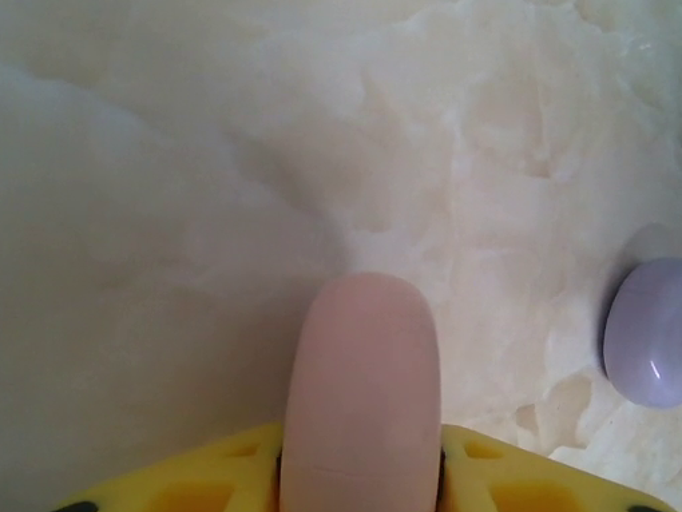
* **estimated 3D distance, pixel 30,194 to pixel 254,225 (meters):** 0.03
* **pixel 590,197 distance from viewpoint (meters):** 0.15
* **d(pixel 326,91, pixel 312,353) (meters):** 0.05
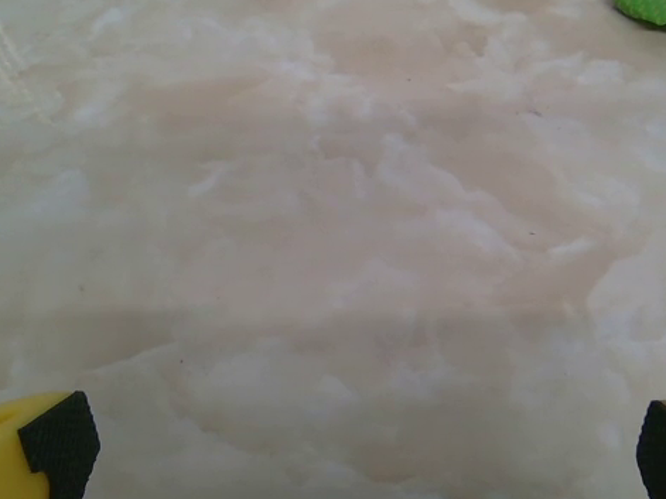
* **estimated 3D distance, pixel 98,362 to pixel 225,77 (meters):** 0.12
* **pixel 511,167 distance from viewpoint (meters):** 0.18
* **d(pixel 511,167, pixel 252,81) (meters):** 0.10
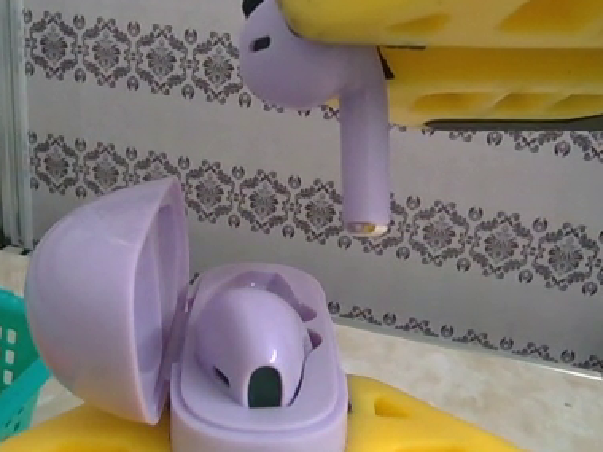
* **estimated 3D distance, pixel 217,89 to pixel 236,400 (meters):** 0.57
* **pixel 201,163 distance from viewpoint (meters):** 0.65
* **d(pixel 201,163, pixel 355,406) (meters):** 0.58
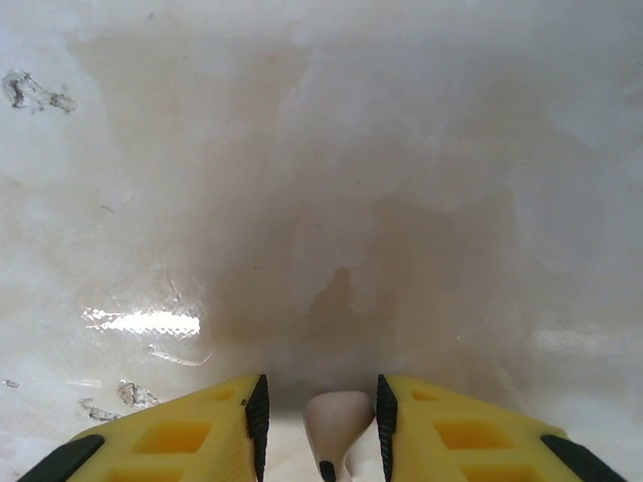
* **estimated 3D distance, pixel 304,353 to pixel 185,119 (meters):** 0.06
* **pixel 35,261 distance from viewpoint (meters):** 0.09
* **d(pixel 11,115, pixel 35,261) (meters):** 0.03
